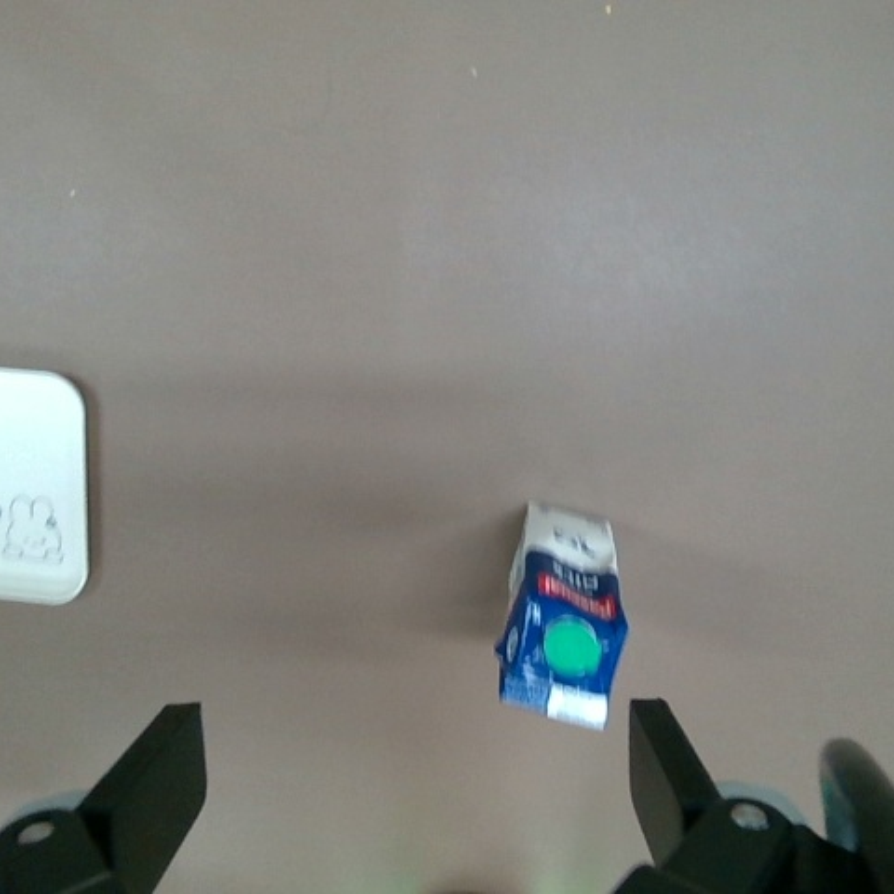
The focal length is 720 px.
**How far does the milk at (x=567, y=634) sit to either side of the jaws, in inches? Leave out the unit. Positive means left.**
-3.1

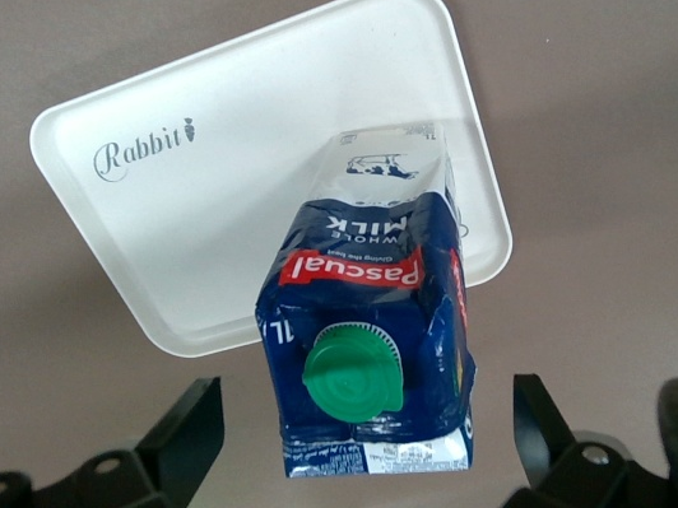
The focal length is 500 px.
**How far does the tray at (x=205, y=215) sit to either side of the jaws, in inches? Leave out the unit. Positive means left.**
+5.2

